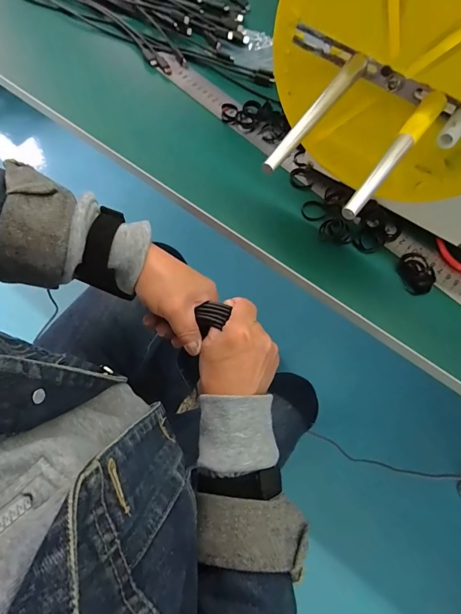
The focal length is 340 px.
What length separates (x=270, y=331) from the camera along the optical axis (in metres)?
1.06

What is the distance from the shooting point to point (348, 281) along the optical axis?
37.7 cm

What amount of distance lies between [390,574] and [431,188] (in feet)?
4.01

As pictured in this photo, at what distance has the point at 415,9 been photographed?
20.3cm

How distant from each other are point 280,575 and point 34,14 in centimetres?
76.5

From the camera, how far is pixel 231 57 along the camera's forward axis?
0.48m

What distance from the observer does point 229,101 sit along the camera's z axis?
45.3 cm

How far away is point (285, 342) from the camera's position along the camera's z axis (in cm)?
105.6

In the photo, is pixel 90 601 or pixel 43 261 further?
pixel 43 261

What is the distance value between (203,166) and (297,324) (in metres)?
0.68

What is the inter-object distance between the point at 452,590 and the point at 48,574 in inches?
54.50

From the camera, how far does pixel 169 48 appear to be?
48.6 cm

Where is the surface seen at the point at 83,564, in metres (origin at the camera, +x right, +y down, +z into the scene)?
(-0.065, 0.113, 0.151)

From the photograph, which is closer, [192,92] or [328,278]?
[328,278]

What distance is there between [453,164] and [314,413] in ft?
1.47

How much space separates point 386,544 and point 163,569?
4.139 feet

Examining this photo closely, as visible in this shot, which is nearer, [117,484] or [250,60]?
[117,484]

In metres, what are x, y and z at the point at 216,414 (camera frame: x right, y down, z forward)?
(-0.012, 0.089, 0.285)

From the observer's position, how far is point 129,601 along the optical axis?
0.523ft

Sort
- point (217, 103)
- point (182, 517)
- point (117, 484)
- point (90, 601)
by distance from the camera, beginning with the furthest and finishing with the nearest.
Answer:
point (217, 103)
point (182, 517)
point (117, 484)
point (90, 601)

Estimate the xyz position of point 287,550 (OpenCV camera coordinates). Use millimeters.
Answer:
(42, 180, 255)

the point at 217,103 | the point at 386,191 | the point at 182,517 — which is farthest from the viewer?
the point at 217,103

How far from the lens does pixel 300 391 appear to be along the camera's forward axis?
1.909ft
